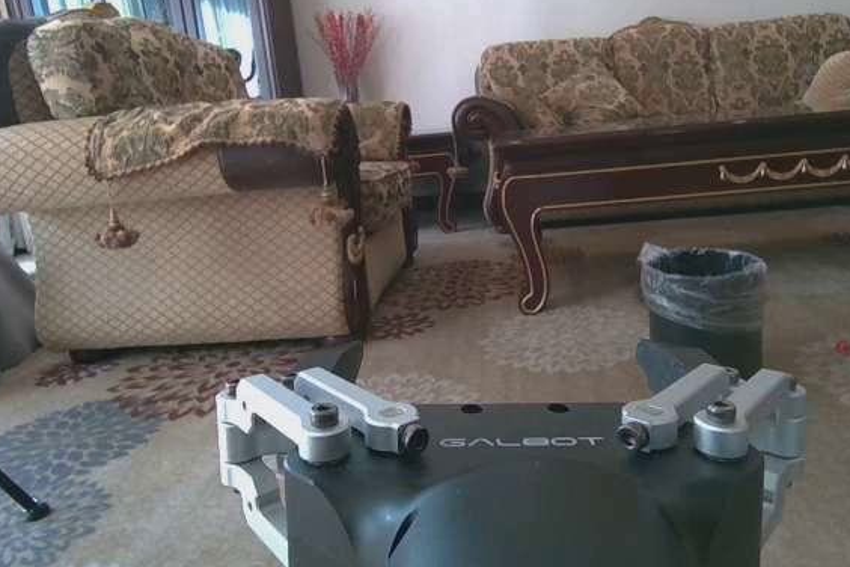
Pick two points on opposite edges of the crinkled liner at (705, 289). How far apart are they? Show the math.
Actual size ≈ 22.3 cm
Edges: (640, 284), (763, 294)
Size in pixels = √((763 − 640)² + (294 − 284)²) = 123 px
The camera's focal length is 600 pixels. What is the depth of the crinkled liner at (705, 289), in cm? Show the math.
Depth = focal length × actual size ÷ size in pixels = 600 × 22.3 ÷ 123 = 108.8 cm
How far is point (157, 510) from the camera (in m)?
0.97
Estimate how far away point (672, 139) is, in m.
1.61
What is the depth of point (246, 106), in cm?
133.3
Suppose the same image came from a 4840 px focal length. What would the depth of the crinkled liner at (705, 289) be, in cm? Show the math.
Depth = focal length × actual size ÷ size in pixels = 4840 × 22.3 ÷ 123 = 877.5 cm
